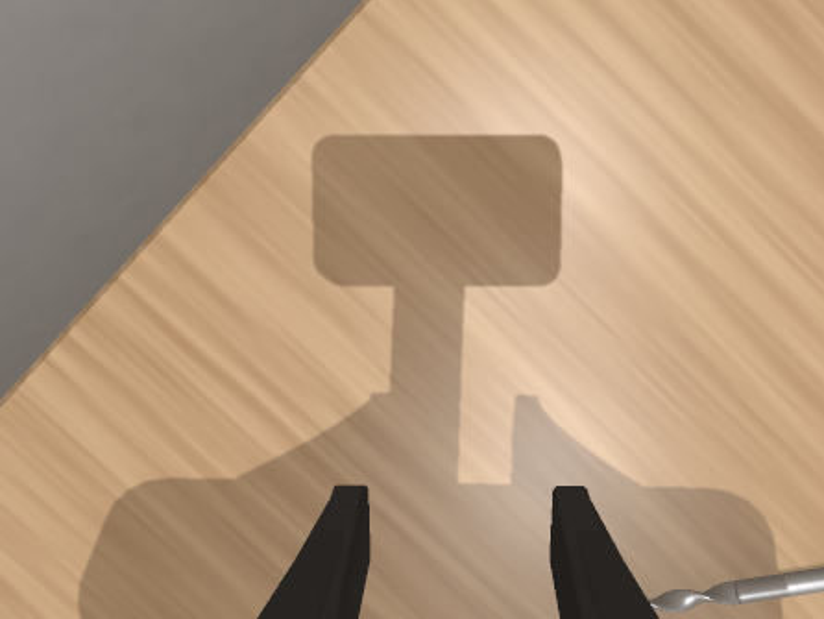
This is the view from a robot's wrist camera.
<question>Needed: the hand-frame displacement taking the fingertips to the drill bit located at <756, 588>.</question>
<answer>72 millimetres right, 53 millimetres down and 44 millimetres forward</answer>
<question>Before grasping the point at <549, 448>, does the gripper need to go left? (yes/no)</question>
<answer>no</answer>
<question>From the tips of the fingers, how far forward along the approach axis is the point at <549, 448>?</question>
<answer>56 millimetres</answer>
